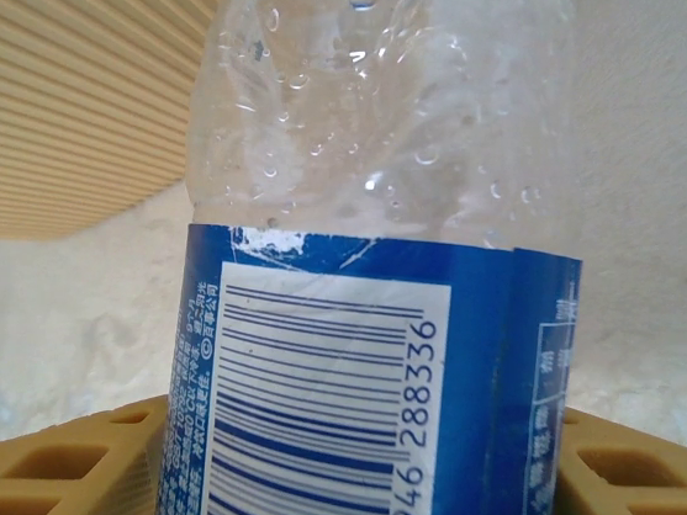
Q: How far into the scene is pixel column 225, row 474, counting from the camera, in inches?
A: 2.2 inches
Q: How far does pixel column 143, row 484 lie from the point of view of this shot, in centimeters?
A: 7.3 centimeters
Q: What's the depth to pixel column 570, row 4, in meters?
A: 0.153 meters
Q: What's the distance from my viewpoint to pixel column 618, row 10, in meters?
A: 0.149 meters
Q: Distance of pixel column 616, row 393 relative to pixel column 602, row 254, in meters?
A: 0.041 meters
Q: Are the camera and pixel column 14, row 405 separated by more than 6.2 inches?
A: Yes
